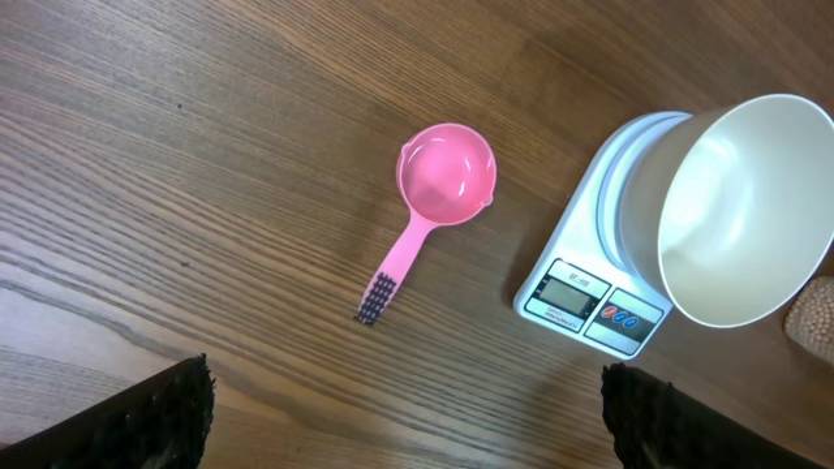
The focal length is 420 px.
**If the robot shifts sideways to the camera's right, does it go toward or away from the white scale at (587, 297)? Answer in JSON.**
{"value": "toward"}

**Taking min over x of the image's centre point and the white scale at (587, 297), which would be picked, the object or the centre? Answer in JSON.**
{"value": "the centre"}

